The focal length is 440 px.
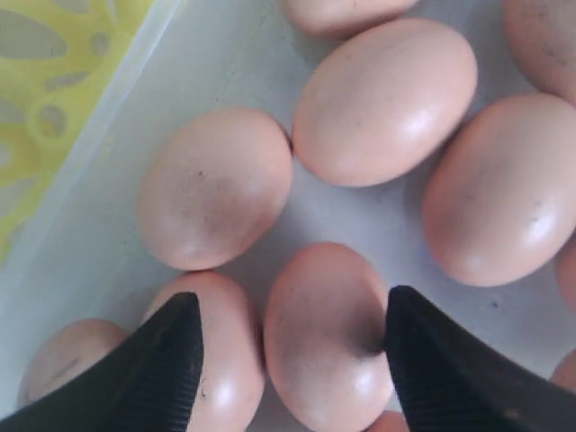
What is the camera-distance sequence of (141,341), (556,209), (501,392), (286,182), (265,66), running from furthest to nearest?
1. (265,66)
2. (286,182)
3. (556,209)
4. (141,341)
5. (501,392)

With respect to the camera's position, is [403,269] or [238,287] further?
[403,269]

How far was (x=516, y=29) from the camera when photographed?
0.13 m

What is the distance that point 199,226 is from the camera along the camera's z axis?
5.04 inches

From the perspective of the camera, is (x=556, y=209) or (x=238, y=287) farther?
(x=238, y=287)

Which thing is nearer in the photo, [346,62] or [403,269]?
[346,62]

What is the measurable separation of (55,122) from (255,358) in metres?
0.11

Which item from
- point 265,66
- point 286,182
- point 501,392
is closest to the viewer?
point 501,392

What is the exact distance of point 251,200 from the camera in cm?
12.9

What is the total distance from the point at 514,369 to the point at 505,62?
11.4 centimetres

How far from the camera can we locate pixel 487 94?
0.16 meters

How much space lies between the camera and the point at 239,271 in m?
0.17

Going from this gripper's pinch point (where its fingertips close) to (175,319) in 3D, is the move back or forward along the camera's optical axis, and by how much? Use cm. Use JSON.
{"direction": "back", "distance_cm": 2.3}

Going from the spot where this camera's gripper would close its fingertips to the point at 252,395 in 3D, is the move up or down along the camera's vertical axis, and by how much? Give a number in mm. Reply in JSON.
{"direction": "down", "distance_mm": 26}

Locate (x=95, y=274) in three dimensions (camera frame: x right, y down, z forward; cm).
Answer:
(-7.6, 3.1, 17.8)

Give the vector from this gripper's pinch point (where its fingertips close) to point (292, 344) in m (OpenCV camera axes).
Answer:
(0.000, 0.007, 0.003)

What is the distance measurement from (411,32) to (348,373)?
3.65 inches

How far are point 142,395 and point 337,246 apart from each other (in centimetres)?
7.6

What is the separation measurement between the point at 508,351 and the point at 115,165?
163 mm

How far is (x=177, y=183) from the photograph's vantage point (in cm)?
12.8

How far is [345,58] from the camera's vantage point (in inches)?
4.89

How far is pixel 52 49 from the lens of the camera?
0.16 metres

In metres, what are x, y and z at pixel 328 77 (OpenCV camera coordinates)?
(0.012, -0.034, 0.125)

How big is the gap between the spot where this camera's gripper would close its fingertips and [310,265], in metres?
0.02

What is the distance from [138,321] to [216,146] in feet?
0.29

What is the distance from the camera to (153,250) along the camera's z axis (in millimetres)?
138

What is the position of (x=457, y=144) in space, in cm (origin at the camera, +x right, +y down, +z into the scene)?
(4.9, -1.5, 12.9)
